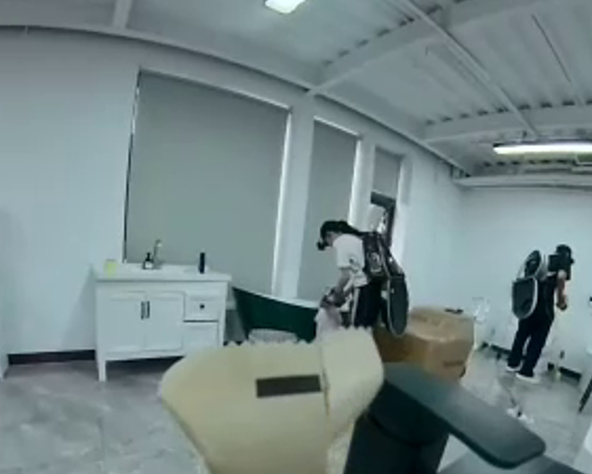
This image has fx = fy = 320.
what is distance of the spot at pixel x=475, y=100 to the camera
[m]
3.275
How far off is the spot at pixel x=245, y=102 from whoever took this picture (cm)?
321.3
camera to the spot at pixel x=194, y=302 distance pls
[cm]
228.1
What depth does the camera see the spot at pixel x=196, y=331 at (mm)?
2282
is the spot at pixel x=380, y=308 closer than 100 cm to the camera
no
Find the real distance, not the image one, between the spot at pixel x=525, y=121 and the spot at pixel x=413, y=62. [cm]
128.4
